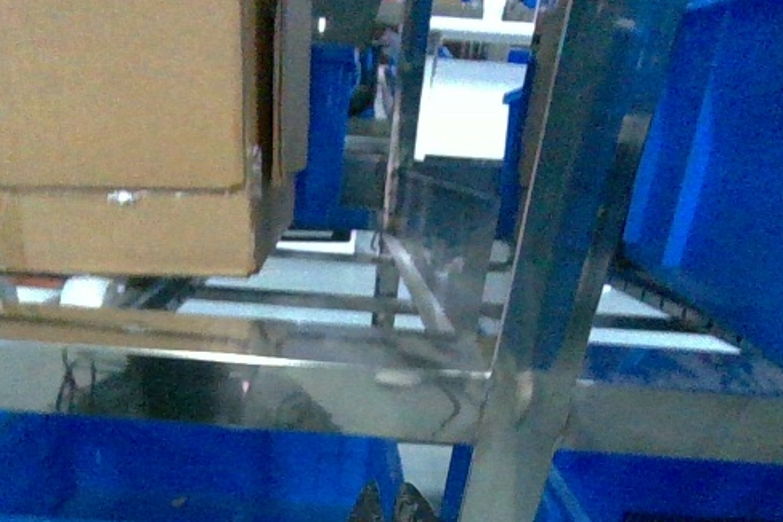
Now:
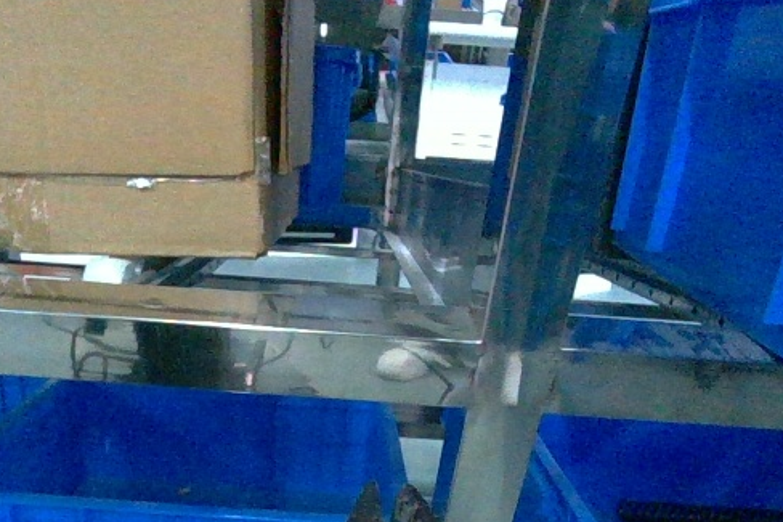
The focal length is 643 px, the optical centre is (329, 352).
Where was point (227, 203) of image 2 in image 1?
[215, 218]
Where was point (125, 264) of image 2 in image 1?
[107, 282]
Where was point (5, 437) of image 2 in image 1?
out of view
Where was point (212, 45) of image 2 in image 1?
[200, 49]
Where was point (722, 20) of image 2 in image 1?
[748, 23]
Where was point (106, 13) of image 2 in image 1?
[85, 14]
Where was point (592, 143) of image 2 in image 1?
[616, 160]
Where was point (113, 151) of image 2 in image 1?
[93, 163]
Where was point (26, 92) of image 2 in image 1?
out of view
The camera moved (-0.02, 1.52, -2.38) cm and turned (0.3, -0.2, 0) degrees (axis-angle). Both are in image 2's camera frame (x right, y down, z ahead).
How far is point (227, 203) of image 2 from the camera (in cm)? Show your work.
Match in image 1: (215, 218)
Lens distortion: small
With the camera's turn undone = (215, 218) rotated by (-0.3, 0.2, 0) degrees = (217, 222)
Shift in y = 222 − 203 = 19 px
Pixels from centre = 222 − 352 = -130 px
Depth = (focal length × move down − pixels from centre × move ahead) / shift = (643 × 1.52 − (-130) × (-2.38)) / 19 = (977.36 − 309.4) / 19 = 667.96 / 19 = 35.2 cm
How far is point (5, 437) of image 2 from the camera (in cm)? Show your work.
Match in image 1: out of view, so can't triangulate
Depth ≈ 65.6 cm
